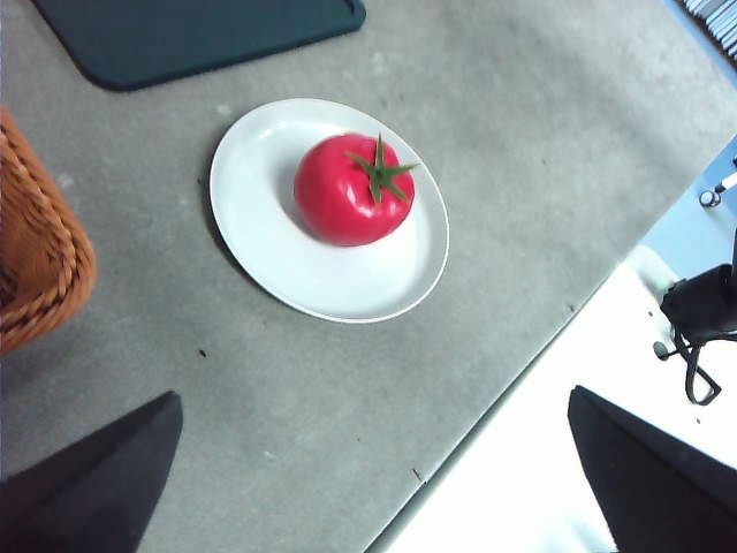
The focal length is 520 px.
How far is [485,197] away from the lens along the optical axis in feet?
1.597

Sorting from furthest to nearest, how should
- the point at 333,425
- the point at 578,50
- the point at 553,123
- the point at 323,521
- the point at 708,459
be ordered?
the point at 578,50 → the point at 553,123 → the point at 333,425 → the point at 323,521 → the point at 708,459

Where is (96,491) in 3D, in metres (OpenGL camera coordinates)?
(-0.049, -0.037, -0.091)

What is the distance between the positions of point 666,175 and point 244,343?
1.832 ft

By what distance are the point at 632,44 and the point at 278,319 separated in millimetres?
679

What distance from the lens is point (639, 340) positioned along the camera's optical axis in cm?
50.2

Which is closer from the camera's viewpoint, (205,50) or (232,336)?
(232,336)

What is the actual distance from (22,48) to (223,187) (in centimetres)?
15.8

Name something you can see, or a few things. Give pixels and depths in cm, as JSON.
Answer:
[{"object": "white round plate", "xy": [266, 242], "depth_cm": 36.6}, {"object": "dark flat tray", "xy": [185, 35], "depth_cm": 40.2}, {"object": "brown wicker basket", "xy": [35, 247], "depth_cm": 25.9}, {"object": "glossy red tomato", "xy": [348, 190], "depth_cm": 33.9}]

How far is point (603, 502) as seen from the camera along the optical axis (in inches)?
4.17

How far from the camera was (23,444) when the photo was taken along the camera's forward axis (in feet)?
0.869

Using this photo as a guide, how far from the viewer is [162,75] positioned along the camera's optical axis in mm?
378

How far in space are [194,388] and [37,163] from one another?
14.5 centimetres

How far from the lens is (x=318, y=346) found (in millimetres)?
356

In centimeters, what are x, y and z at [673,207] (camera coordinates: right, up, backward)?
(34.8, 8.2, -62.0)

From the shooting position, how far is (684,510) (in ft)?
0.269

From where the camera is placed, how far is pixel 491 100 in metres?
0.548

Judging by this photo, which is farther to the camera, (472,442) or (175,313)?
(472,442)
